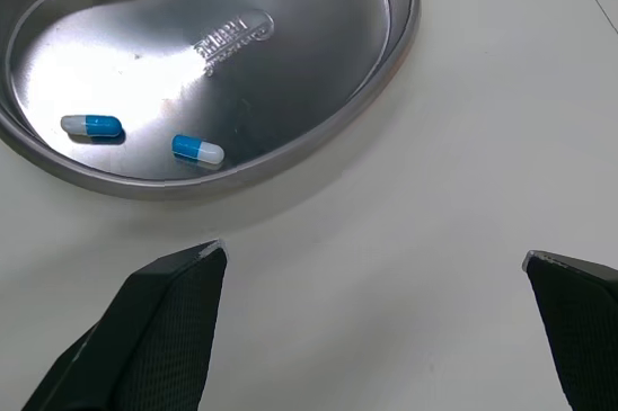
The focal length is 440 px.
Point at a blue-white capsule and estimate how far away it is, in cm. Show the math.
Position in the image: (82, 125)
Edge pixels: (61, 126), (121, 126)
Size in the image = 121 − 61 = 60 px
Actual size ≈ 2.0 cm
Depth = focal length × actual size / size in the image = 440 × 2.0 / 60 = 14.7 cm
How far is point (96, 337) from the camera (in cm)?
6.1
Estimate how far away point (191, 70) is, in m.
0.179
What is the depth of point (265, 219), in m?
0.167
